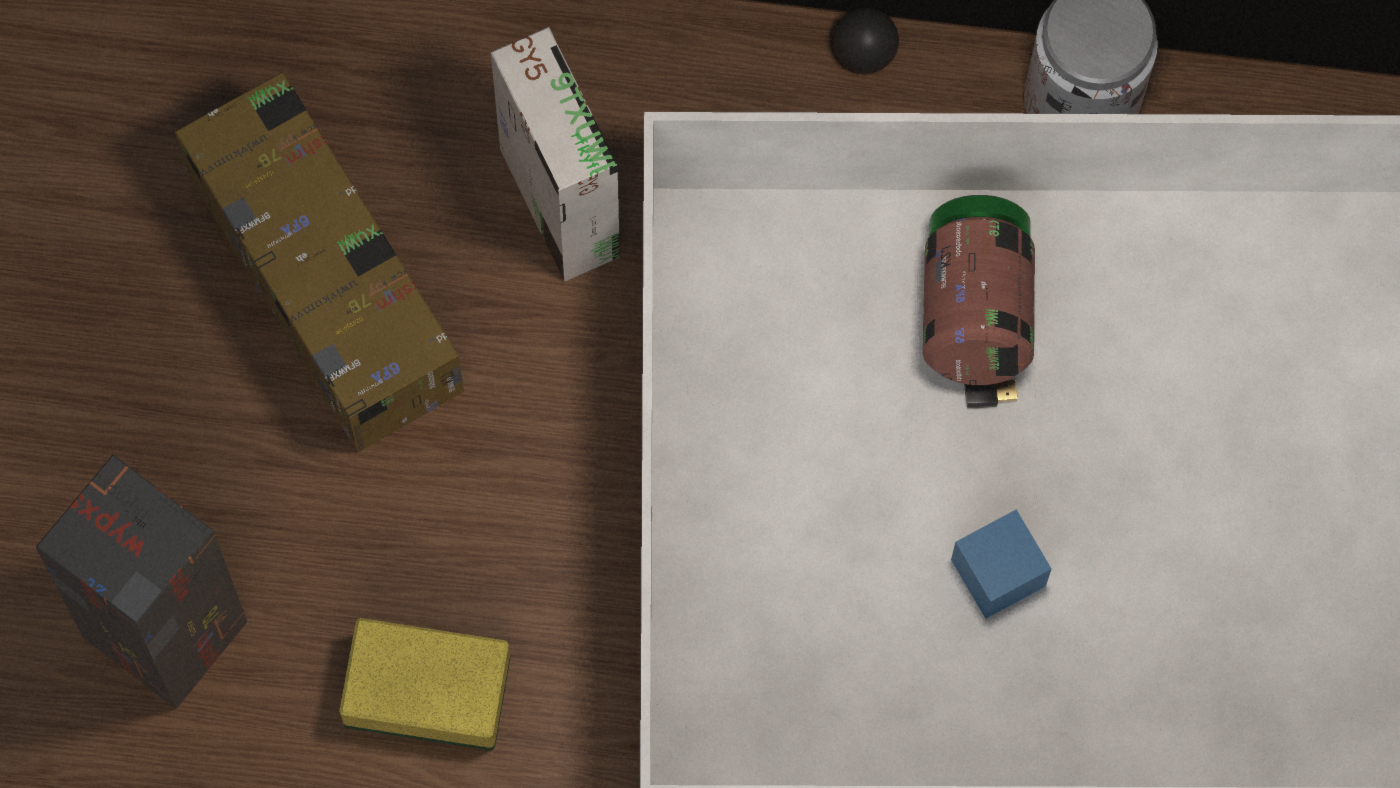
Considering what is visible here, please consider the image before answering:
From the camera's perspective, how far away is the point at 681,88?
2.669m

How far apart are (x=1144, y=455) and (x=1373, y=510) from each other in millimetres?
138

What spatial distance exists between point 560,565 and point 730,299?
7.54 inches

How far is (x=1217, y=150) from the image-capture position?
101.62 inches

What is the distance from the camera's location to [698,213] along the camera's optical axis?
2642 mm

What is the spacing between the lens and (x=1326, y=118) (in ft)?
8.329

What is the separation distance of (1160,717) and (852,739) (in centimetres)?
17.9

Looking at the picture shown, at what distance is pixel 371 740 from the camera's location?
100.37 inches

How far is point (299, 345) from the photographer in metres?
2.575

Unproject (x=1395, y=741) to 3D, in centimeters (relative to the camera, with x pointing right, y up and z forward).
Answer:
(40.3, -20.1, 255.2)

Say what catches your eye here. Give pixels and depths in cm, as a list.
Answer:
- box (143,581): 236.3 cm

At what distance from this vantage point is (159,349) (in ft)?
8.587

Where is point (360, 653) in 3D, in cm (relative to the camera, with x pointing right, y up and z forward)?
(-19.5, -14.9, 252.7)

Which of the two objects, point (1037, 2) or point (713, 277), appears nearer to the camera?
point (713, 277)

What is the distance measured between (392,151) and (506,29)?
0.104m

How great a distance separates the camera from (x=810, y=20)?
268.2 centimetres

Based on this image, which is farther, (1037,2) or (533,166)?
(1037,2)
